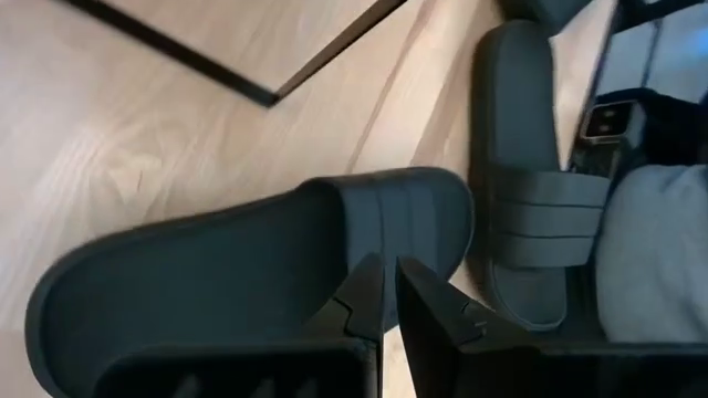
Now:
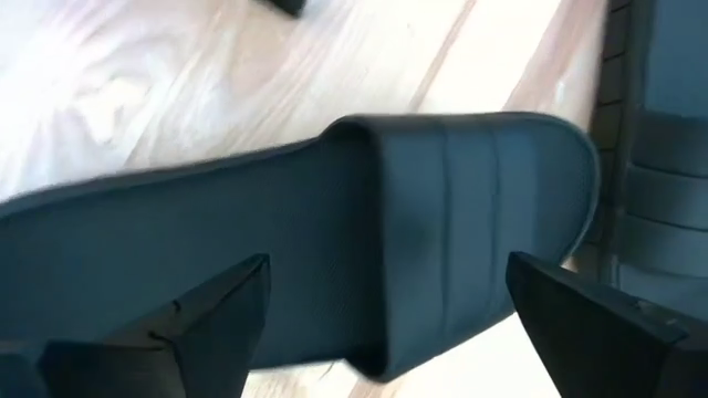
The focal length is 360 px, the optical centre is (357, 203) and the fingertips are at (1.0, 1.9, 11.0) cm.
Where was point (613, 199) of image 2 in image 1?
[486, 221]
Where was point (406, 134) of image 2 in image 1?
[354, 186]
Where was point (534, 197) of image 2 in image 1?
[435, 222]
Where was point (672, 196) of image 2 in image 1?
[518, 217]
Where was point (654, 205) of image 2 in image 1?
[508, 223]
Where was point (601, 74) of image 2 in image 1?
[471, 137]
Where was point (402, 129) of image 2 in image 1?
[351, 183]
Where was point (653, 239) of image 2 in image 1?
[510, 245]
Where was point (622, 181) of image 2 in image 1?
[489, 209]
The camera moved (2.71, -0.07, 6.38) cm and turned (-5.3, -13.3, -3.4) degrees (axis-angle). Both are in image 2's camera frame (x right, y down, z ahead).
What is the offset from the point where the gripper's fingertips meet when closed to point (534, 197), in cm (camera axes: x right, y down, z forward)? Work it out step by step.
In image 1: (435, 222)
Lens distortion: small
Corrected for the turn = (435, 222) rotated by (5.3, 13.3, 3.4) degrees = (528, 196)
Parallax in x = 528 - 534 = -6 px, too small to triangulate
Depth by eye ≈ 17.4 cm
Right of the camera = (x - centre x) * depth / focal length = (534 - 357) * 17.4 / 360 = 8.6 cm
Down from the camera = (y - centre y) * depth / focal length = (197 - 203) * 17.4 / 360 = -0.3 cm
From the fingertips = (right, down, depth) - fingertips = (8.6, -0.3, 17.4) - (1.0, 1.9, 11.0) = (7.6, -2.2, 6.4) cm
If I closed now, would that point be between the fingertips? no
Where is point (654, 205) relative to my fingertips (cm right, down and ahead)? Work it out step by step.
In image 1: (508, 223)
Lens distortion: small
Corrected for the turn = (508, 223) rotated by (5.3, 13.3, 3.4) degrees = (618, 203)
Parallax in x = 618 - 654 = -36 px
Pixels from centre = 618 - 357 = 261 px
Depth = (focal length * move right - pixels from centre * move ahead) / parallax = (360 * 2.71 - 261 * 6.38) / (-36) = (975.6 - 1665.18) / (-36) = -689.58 / (-36) = 19.2 cm
Right of the camera ≈ 16.1 cm
Down from the camera ≈ 0.1 cm
From the fingertips = (right, down, depth) - fingertips = (16.1, 0.1, 19.2) - (1.0, 1.9, 11.0) = (15.1, -1.8, 8.2) cm
If I closed now, would that point be between the fingertips? no
